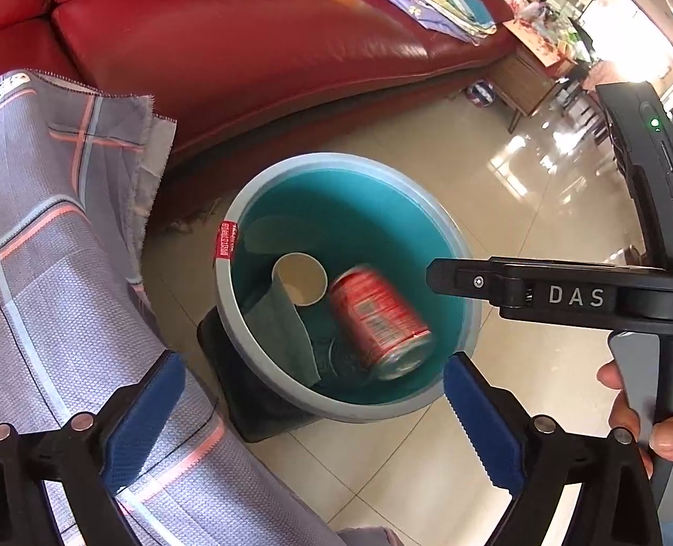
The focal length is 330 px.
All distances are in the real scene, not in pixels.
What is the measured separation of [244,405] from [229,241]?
327mm

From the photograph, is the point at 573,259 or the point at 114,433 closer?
the point at 114,433

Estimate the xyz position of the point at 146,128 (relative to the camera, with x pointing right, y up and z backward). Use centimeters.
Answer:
(-20.6, 15.9, -29.0)

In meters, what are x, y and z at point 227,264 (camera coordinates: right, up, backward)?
(-0.074, 0.006, -0.213)

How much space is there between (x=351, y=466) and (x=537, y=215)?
1.287m

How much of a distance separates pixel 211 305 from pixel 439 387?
0.507m

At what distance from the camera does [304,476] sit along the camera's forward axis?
547 millimetres

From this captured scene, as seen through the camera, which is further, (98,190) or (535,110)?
(535,110)

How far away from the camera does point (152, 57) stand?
30.5 cm

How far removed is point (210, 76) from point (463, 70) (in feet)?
3.372

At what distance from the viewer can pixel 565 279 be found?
0.096 meters

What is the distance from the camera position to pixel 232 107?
0.376m

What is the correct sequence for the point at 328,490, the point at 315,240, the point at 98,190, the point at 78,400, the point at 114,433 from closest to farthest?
the point at 114,433, the point at 78,400, the point at 98,190, the point at 315,240, the point at 328,490

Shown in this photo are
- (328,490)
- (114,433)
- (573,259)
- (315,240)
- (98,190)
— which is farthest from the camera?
(573,259)

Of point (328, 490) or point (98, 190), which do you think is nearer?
point (98, 190)

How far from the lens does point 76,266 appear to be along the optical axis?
0.127 m

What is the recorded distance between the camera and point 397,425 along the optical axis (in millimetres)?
658

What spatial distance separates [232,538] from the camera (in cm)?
10.5

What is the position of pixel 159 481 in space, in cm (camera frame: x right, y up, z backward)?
(-7.5, -9.2, -10.6)

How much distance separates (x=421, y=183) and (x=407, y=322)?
0.841m

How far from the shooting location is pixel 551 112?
7.525 feet

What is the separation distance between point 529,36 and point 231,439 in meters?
1.794

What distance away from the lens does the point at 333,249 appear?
1.348 feet
